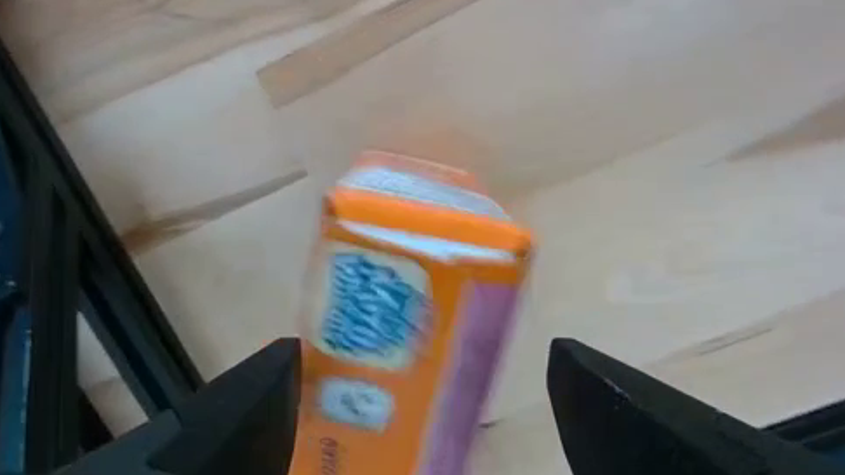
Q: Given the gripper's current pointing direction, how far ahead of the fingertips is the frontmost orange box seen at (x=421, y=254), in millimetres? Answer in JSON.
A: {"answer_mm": 12}
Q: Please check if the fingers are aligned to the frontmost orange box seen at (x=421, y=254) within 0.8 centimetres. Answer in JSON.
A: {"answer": false}
